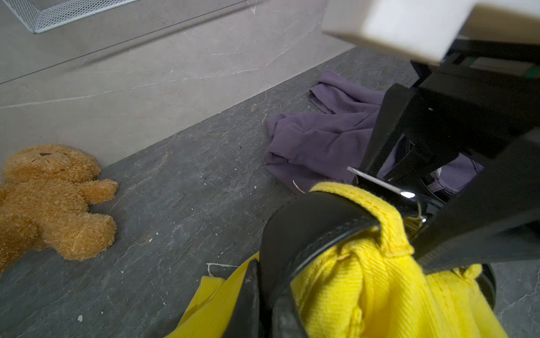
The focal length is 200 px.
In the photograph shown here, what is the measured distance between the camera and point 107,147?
49.4 centimetres

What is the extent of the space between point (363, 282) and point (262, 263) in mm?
39

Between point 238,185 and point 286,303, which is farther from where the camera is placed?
point 238,185

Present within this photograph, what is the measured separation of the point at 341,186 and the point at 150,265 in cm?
37.1

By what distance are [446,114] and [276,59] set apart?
0.585 meters

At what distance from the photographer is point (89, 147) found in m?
0.474

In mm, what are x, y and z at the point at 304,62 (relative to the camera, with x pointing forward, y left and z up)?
(669, -119, 344)

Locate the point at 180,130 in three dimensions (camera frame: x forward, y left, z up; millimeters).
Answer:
(556, 257, 103)

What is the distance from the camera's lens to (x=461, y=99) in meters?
0.090

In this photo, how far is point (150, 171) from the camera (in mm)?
474

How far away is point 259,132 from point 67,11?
0.389 metres

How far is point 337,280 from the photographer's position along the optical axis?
74 millimetres

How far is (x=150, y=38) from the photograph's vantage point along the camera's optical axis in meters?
0.423

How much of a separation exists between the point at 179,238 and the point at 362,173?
34.5cm

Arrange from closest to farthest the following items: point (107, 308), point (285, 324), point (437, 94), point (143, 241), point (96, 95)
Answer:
point (285, 324)
point (437, 94)
point (107, 308)
point (143, 241)
point (96, 95)

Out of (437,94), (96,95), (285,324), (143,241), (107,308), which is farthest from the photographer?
(96,95)

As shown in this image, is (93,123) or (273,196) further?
(93,123)

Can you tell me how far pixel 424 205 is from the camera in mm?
95

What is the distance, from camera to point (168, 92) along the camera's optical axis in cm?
49.9

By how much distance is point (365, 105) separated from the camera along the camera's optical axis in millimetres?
452

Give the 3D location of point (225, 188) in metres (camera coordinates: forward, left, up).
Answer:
(0.413, 0.094, -0.037)

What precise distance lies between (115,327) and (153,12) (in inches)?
21.24
